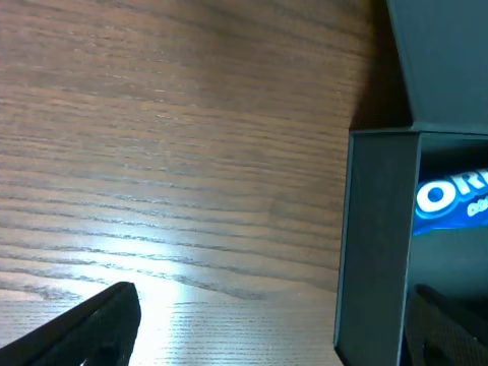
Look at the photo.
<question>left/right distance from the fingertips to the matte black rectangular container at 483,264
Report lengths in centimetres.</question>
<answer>Right: 19 cm.</answer>
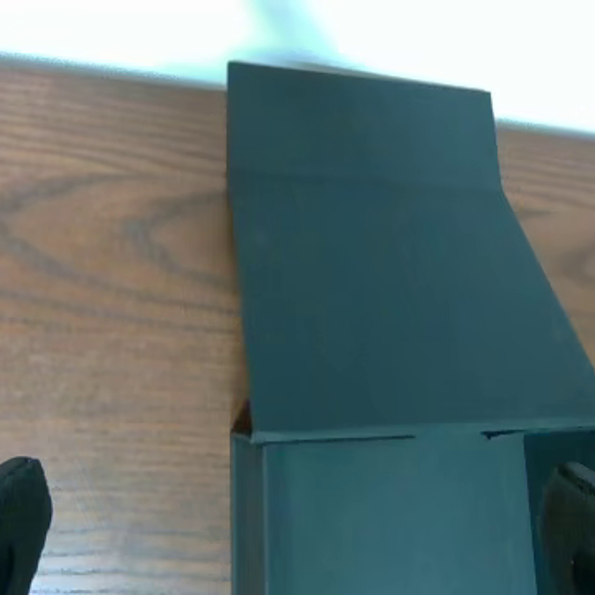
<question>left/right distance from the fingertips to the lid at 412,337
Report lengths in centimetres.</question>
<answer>Right: 7 cm.</answer>
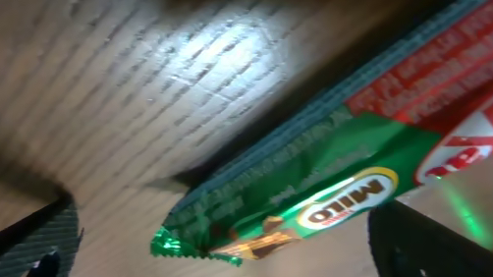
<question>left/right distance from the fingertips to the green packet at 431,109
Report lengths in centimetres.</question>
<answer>Right: 4 cm.</answer>
